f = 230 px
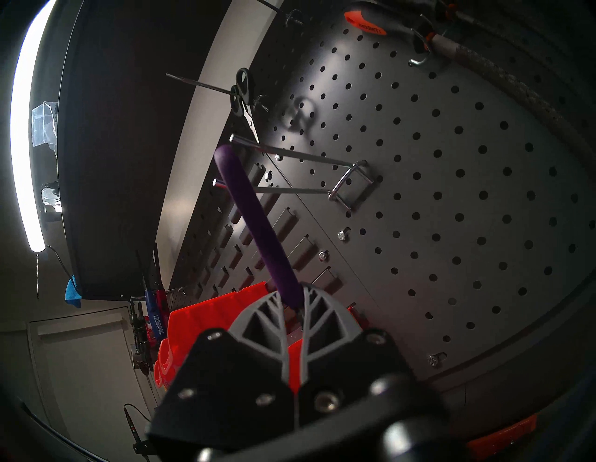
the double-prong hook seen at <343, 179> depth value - 23 cm
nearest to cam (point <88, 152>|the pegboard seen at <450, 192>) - the pegboard seen at <450, 192>
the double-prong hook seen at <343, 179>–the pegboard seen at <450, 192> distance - 10 cm
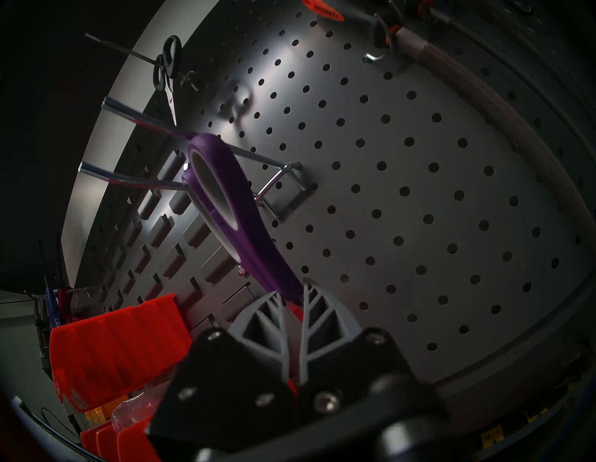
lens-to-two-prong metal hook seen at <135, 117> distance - 8 cm
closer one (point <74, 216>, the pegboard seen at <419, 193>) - the pegboard seen at <419, 193>
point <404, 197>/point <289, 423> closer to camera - point <289, 423>
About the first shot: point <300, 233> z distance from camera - 30 cm
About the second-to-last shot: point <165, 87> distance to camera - 47 cm
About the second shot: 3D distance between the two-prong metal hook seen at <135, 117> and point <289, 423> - 12 cm
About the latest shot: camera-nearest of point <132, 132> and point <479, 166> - point <479, 166>
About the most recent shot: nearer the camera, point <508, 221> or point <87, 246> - point <508, 221>
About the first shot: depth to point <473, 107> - 16 cm
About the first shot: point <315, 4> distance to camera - 25 cm
